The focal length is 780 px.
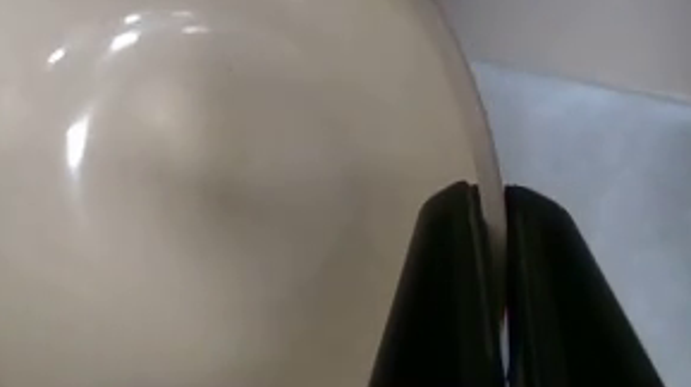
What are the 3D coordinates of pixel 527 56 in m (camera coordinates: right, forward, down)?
(0.116, 0.492, -0.087)

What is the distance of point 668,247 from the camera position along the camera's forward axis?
58.7 centimetres

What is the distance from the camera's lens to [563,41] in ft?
1.595

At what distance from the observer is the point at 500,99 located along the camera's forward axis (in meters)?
0.626

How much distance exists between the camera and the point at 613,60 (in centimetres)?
48.1

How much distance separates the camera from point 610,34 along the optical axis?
1.578 ft

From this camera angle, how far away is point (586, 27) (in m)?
0.483

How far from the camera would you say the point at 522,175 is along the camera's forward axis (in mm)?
615

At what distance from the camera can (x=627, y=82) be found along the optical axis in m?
0.481

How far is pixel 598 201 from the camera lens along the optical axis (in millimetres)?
601
